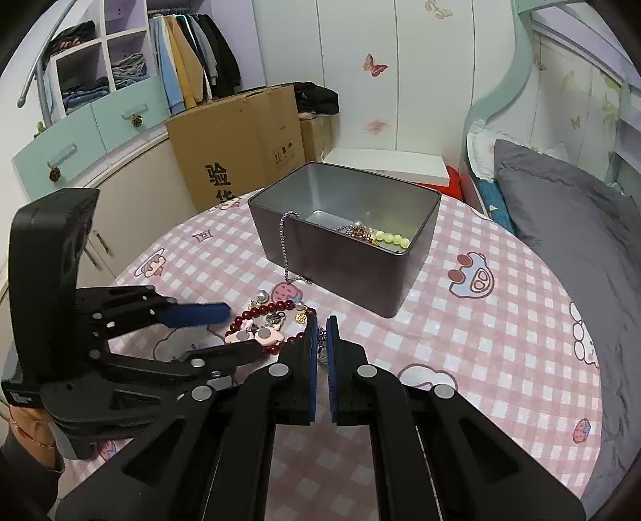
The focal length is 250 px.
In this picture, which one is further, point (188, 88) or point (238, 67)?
point (238, 67)

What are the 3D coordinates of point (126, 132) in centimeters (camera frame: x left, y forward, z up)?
(77.3, 66.0, 51.3)

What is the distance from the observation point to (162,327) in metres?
0.196

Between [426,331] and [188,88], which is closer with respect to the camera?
[426,331]

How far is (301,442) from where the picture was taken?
0.407ft

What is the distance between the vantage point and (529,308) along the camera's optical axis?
16.4 centimetres

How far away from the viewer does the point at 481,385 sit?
0.131 m

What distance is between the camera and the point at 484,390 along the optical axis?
128mm

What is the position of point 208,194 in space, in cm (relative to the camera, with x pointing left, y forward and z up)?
(46.2, 93.6, 27.7)

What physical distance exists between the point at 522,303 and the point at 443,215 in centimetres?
14.1

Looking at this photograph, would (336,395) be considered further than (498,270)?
No

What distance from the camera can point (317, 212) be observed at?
0.293 m

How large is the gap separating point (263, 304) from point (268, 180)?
2.270 ft

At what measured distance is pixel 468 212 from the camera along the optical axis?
0.885 feet

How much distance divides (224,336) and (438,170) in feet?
3.821

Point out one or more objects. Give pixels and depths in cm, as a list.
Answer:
- cardboard box (236, 140): 71.6 cm

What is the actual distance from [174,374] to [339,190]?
22.3 centimetres

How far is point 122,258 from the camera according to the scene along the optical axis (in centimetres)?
71.9
